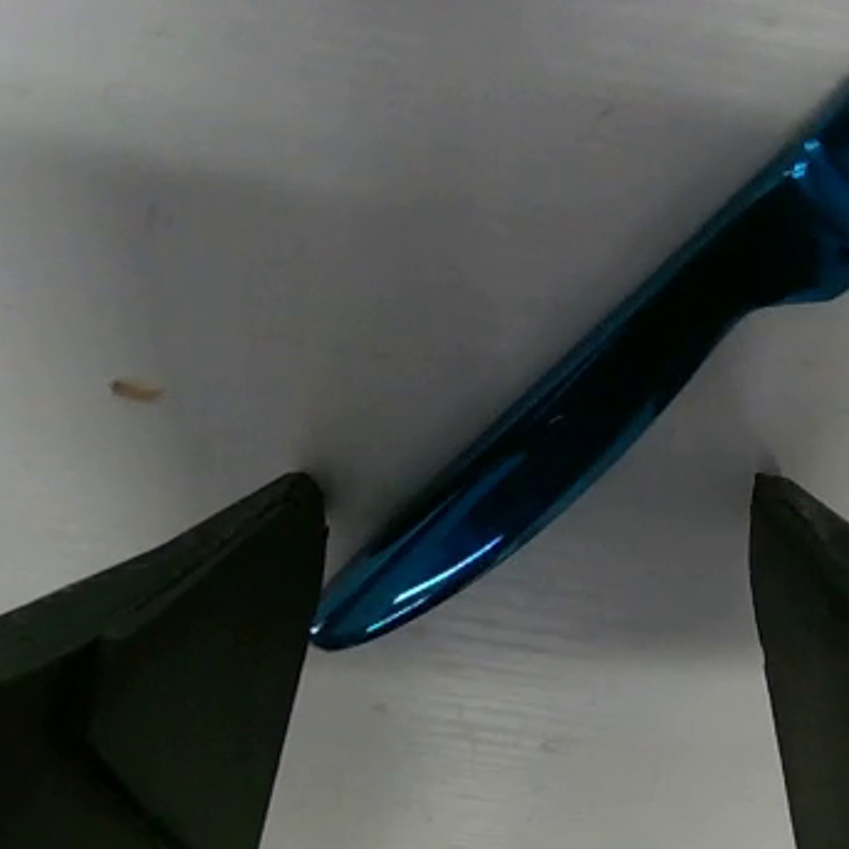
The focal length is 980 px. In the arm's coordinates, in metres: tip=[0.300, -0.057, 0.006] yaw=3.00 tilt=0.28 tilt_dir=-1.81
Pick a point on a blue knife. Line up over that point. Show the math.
Blue knife: pixel (785, 253)
Spot straight below the gripper: (533, 495)
Offset right in the image ≈ 0.032 m
Offset up in the image ≈ 0.044 m
Image right, in the arm's axes = (cos(yaw), sin(yaw)) = (cos(3.00), sin(3.00)) = (-0.990, 0.141)
Image up, in the arm's axes = (-sin(yaw), cos(yaw)) = (-0.141, -0.990)
Move = offset right × image right + offset up × image up = 0.032 × (-0.990, 0.141) + 0.044 × (-0.141, -0.990) = (-0.038, -0.039) m
Goal = tip + move = (0.300, -0.057) + (-0.038, -0.039) = (0.262, -0.096) m
Distance to move = √((-0.038)² + (-0.039)²) = 0.054 m
Lined up before moving (within 0.02 m)? 0.054 ≥ 0.02, so no
